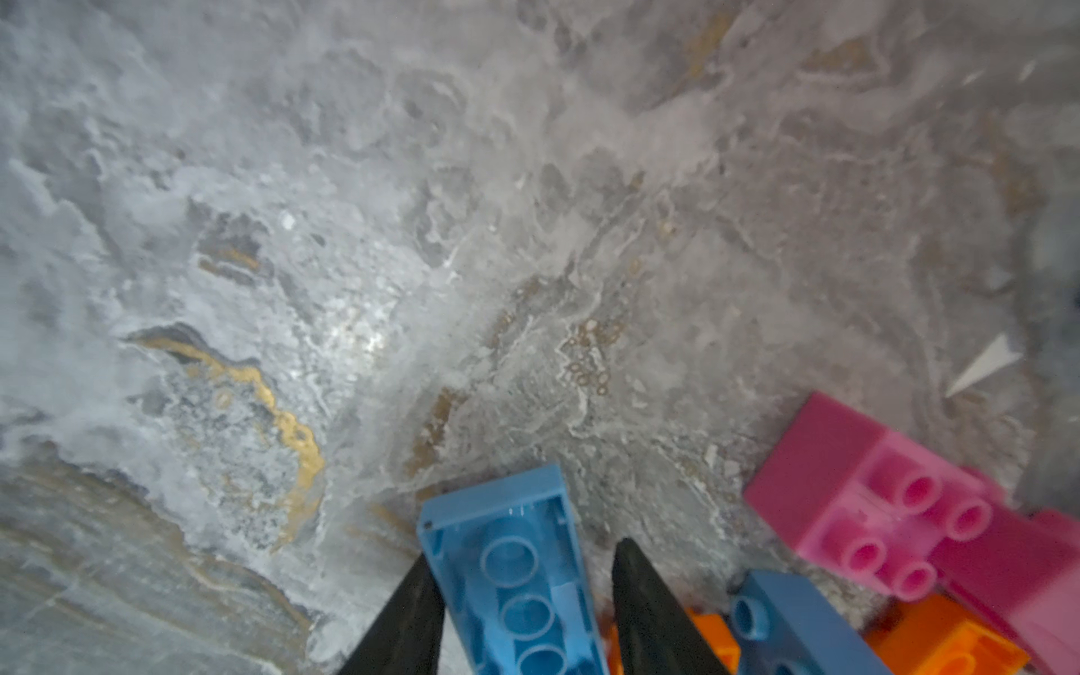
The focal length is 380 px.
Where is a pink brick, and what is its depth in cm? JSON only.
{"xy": [856, 495], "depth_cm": 8.0}
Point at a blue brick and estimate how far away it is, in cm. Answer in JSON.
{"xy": [496, 532], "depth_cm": 8.0}
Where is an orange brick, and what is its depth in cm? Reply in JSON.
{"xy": [928, 638], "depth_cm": 10.7}
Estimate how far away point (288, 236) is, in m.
0.072
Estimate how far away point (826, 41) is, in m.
0.072
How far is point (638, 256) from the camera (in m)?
0.080
